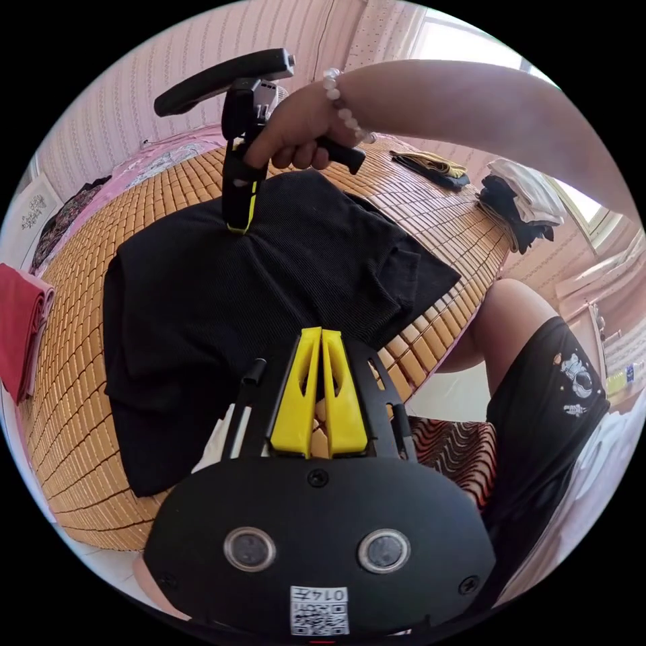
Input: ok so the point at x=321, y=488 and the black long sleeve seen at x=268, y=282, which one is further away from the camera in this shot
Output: The black long sleeve seen at x=268, y=282
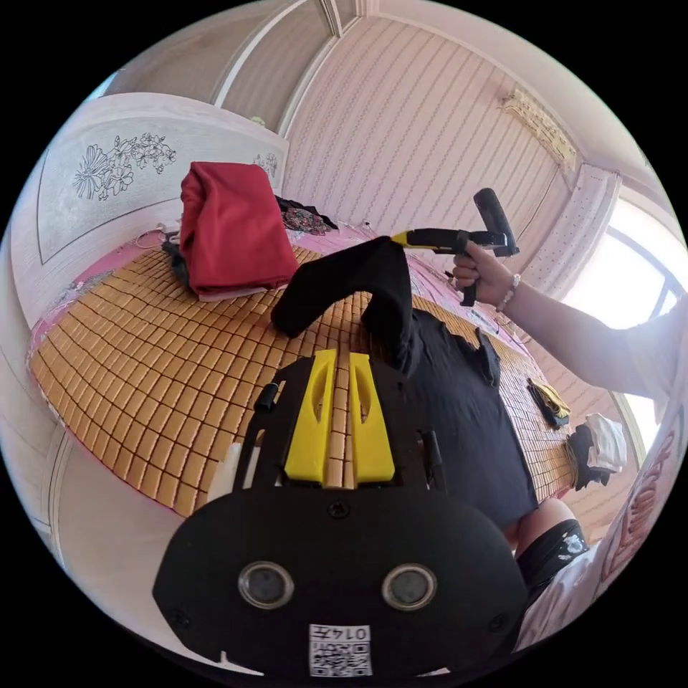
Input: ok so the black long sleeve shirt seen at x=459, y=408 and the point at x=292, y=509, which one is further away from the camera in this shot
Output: The black long sleeve shirt seen at x=459, y=408
